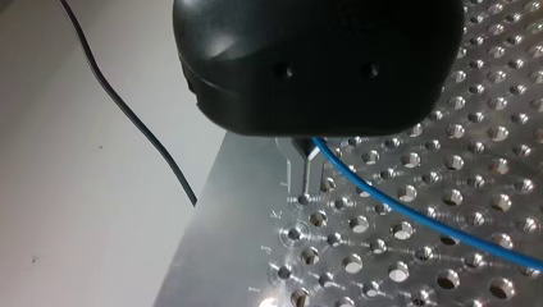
Is the surface at [229, 146] farther from the camera than the surface at [464, 161], or is it the other way around?
surface at [229, 146]
What is the depth value of the surface at [229, 188]? Use inches.
8.7
Tell me how far into the scene the surface at [518, 91] sits, measured from the camera. Use inches.
8.2
How long would a straight line from the surface at [334, 193] to the surface at [229, 146] be? Use inches.
2.9
Say the depth of the surface at [512, 127]. Use inches.
7.8
Compute the depth of the surface at [519, 102] in camera coordinates. Use inches.
8.1
What distance is the surface at [334, 193] from the camera at? Use inches.
8.0
